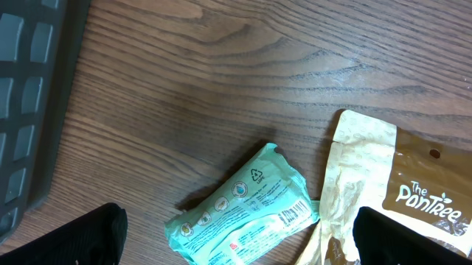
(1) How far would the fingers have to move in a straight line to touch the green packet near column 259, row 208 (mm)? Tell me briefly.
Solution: I'd put it at 103 millimeters.
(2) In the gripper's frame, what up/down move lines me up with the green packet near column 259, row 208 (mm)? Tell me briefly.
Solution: It's 68 millimeters down.
